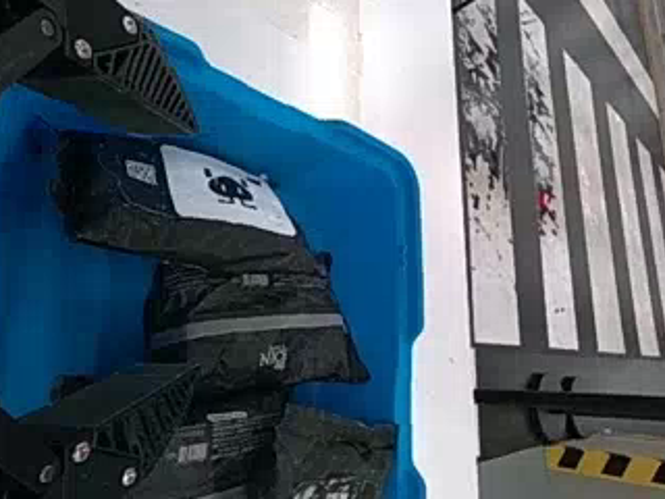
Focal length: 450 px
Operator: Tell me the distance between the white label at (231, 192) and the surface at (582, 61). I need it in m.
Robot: About 4.185 metres.
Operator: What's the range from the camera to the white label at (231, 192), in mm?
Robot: About 250 millimetres.
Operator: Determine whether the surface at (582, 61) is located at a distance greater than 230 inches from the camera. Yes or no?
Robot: No.
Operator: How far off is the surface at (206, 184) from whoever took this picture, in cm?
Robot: About 24.1 centimetres.
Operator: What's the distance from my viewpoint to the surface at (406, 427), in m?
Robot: About 0.272 metres.
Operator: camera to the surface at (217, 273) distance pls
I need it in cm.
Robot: About 23.9 centimetres.
